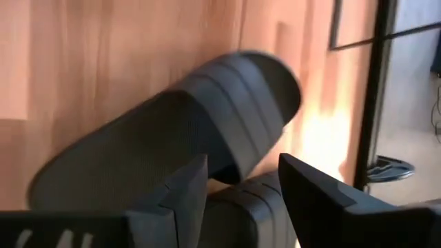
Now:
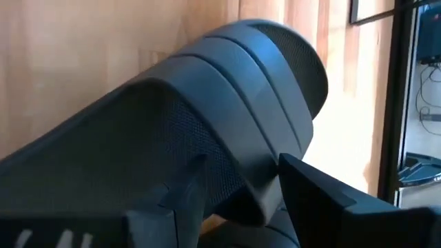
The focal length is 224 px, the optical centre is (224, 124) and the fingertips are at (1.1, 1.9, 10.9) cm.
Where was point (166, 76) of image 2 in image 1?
[189, 90]
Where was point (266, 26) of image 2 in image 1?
[256, 56]
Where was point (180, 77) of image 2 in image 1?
[198, 92]
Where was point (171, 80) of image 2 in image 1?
[192, 93]
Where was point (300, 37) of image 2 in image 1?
[281, 64]
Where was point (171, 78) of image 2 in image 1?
[192, 91]
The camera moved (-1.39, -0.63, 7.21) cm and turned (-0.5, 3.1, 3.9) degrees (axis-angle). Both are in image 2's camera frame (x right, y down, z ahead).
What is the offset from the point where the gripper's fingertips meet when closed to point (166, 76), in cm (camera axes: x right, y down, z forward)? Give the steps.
Same point in image 1: (189, 90)
Lens distortion: small, but the parallax is too slight for a reliable depth
Estimated depth ≈ 9.7 cm
Right of the camera = (x - centre x) × depth / focal length = (166 - 224) × 9.7 / 224 = -2.5 cm
Down from the camera = (y - centre y) × depth / focal length = (76 - 124) × 9.7 / 224 = -2.1 cm
From the fingertips = (right, down, depth) - fingertips = (-2.5, -2.1, 9.7) - (1.1, 1.9, 10.9) = (-3.6, -4.0, -1.2) cm
Between the fingers? no
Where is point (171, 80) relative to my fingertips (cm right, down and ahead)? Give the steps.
Same point in image 1: (192, 93)
Lens distortion: small, but the parallax is too slight for a reliable depth
Estimated depth ≈ 9.4 cm
Right of the camera = (x - centre x) × depth / focal length = (171 - 224) × 9.4 / 224 = -2.2 cm
Down from the camera = (y - centre y) × depth / focal length = (80 - 124) × 9.4 / 224 = -1.8 cm
From the fingertips = (right, down, depth) - fingertips = (-2.2, -1.8, 9.4) - (1.1, 1.9, 10.9) = (-3.3, -3.7, -1.5) cm
Between the fingers? no
